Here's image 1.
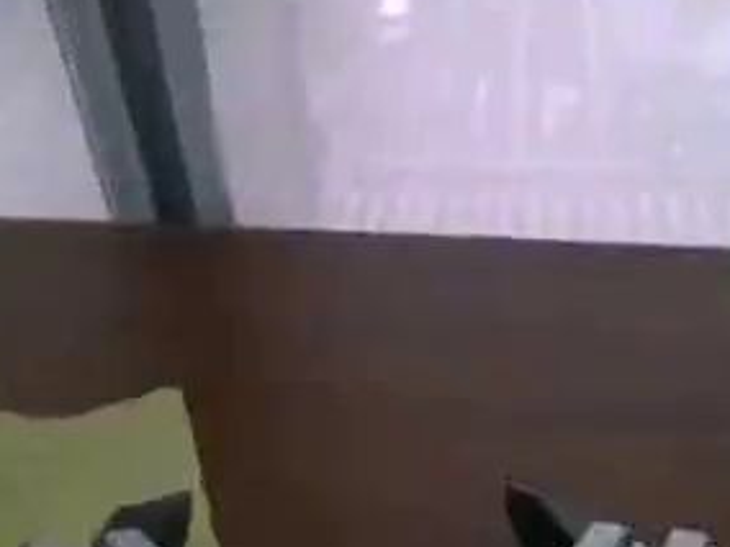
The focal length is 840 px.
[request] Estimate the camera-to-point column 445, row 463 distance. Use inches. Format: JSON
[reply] {"estimate_in": 11.7}
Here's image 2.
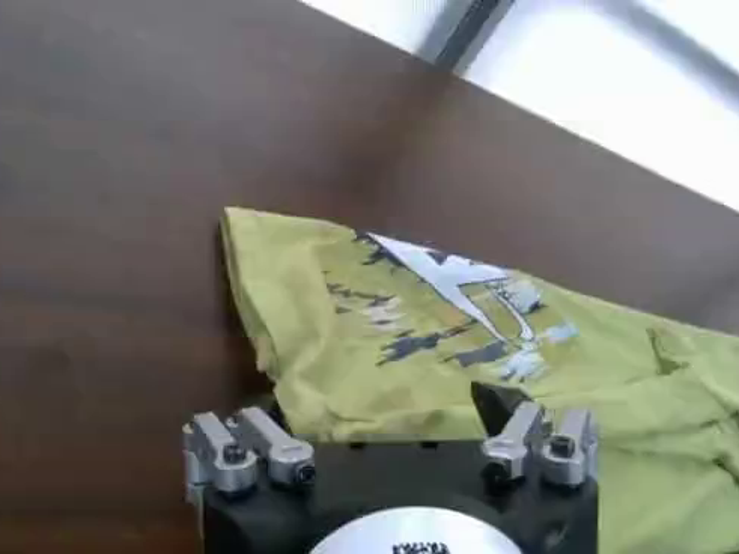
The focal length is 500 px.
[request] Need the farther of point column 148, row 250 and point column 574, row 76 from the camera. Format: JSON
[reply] {"estimate": "point column 574, row 76"}
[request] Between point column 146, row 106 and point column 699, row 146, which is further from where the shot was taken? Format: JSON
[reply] {"estimate": "point column 699, row 146"}
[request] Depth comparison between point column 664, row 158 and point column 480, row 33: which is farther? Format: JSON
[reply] {"estimate": "point column 664, row 158"}
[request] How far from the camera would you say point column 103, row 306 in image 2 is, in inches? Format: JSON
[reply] {"estimate_in": 9.7}
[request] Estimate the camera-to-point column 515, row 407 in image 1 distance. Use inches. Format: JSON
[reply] {"estimate_in": 12.4}
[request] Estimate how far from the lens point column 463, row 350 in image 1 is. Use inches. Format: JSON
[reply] {"estimate_in": 13.4}
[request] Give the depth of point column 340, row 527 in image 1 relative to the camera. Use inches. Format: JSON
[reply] {"estimate_in": 11.0}
